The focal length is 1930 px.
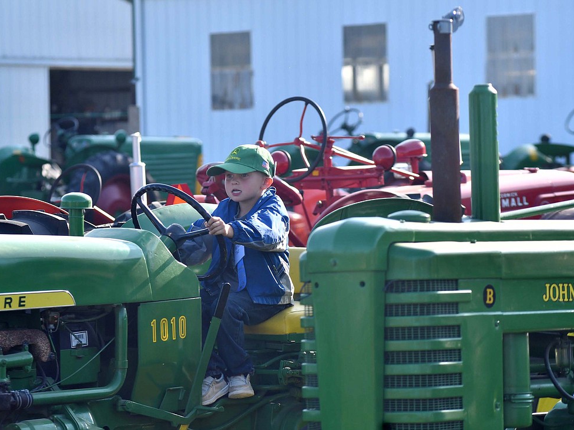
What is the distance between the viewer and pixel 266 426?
27.8ft

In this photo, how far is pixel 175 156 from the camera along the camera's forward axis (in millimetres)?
26433

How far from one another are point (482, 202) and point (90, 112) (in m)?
48.5

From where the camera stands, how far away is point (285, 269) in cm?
843

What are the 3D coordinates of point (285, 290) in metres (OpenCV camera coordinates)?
(-0.01, 0.33, 8.41)

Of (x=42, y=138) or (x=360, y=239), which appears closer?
(x=360, y=239)

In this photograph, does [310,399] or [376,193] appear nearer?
[310,399]

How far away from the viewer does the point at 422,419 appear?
5.76 meters

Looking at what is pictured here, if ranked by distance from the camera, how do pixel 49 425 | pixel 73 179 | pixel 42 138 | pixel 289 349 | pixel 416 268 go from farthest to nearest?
pixel 42 138 > pixel 73 179 > pixel 289 349 > pixel 49 425 > pixel 416 268

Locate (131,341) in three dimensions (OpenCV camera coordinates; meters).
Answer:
(-0.61, 0.50, 7.64)

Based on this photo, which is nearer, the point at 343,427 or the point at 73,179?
the point at 343,427

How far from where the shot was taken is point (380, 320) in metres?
5.78

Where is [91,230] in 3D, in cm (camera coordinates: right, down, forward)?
(-82, 7, 816)

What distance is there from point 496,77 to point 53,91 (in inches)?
923

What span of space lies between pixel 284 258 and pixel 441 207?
2.25 meters

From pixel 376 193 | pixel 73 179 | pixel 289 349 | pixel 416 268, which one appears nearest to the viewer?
pixel 416 268

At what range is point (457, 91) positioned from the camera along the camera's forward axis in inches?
247

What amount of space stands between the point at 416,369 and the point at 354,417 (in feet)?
0.78

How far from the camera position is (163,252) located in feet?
25.2

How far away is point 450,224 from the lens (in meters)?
6.14

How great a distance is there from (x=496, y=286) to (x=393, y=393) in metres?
0.52

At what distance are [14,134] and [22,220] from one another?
3962 cm

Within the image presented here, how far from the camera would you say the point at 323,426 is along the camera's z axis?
5.94 metres
